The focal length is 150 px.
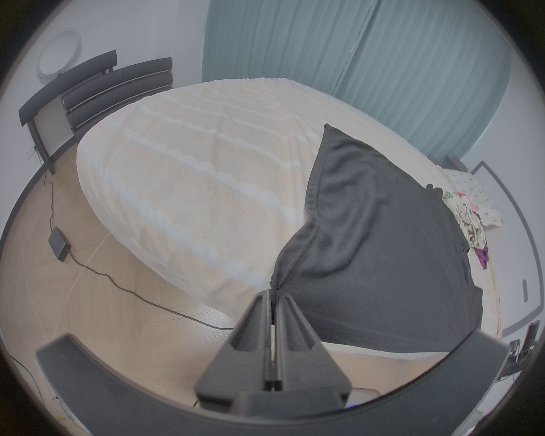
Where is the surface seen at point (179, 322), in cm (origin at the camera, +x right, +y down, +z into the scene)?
(-30.0, 33.9, 36.6)

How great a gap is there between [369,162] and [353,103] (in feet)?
4.823

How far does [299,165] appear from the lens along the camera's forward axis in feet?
0.642

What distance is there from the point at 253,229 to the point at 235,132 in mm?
180

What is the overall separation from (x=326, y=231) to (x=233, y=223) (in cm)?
9.0

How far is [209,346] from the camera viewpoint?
0.352 m

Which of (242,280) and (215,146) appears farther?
(215,146)

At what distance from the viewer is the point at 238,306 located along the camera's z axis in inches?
5.30

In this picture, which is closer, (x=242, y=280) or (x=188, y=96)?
(x=242, y=280)

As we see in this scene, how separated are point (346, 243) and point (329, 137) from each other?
0.228 m

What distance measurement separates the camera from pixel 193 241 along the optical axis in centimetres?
12.4

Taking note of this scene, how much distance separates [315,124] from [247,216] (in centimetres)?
33.6

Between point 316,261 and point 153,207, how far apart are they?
0.169 m

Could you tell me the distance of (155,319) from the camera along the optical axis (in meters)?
0.348

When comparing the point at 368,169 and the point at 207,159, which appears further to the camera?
the point at 368,169

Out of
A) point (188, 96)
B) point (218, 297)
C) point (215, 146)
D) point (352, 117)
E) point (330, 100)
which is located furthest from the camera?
point (330, 100)

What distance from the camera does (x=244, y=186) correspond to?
158 mm

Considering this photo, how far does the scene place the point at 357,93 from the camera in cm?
101.7

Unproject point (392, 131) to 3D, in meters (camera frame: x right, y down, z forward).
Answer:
(0.962, -0.695, 0.861)

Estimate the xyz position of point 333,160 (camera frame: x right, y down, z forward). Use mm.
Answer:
(99, -92, 217)

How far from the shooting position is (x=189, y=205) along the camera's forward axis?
0.134 meters

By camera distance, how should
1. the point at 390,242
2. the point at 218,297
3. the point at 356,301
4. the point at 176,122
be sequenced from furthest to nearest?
the point at 176,122
the point at 390,242
the point at 218,297
the point at 356,301

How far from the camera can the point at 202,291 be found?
0.471ft
